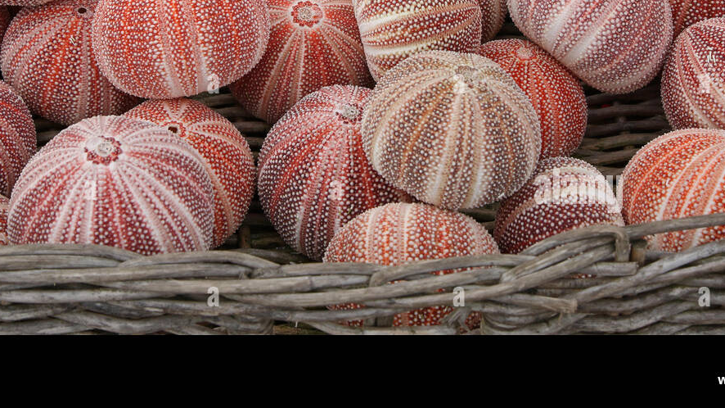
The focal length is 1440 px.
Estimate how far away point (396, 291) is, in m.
0.65
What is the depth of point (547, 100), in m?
0.79
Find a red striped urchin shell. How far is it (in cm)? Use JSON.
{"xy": [114, 188], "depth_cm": 69.6}
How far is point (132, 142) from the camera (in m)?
0.71
